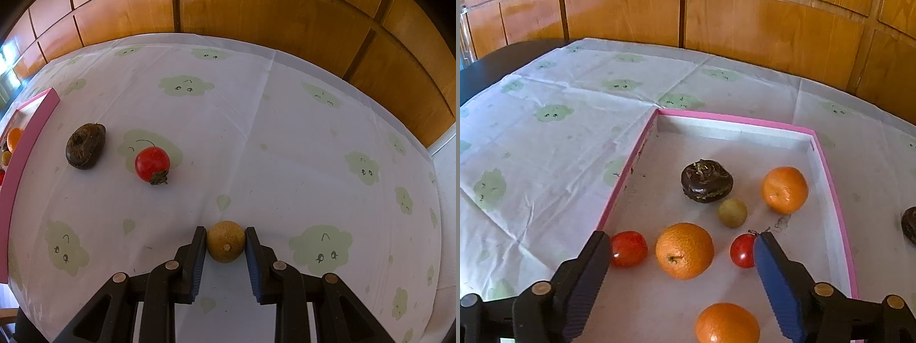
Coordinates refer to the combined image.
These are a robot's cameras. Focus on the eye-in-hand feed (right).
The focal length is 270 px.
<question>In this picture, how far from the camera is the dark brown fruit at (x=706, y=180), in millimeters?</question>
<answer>I'd estimate 222 mm.</answer>
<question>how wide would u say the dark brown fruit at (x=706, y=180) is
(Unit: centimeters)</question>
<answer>About 4.3 cm.</answer>
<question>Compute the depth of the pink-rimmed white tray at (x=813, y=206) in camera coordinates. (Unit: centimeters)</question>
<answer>Maybe 23.2 cm.</answer>
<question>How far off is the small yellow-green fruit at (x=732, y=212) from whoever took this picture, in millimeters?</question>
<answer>The small yellow-green fruit at (x=732, y=212) sits about 206 mm away.</answer>
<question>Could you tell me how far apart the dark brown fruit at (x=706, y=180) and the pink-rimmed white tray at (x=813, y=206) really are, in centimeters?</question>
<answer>I get 11.1 cm.</answer>
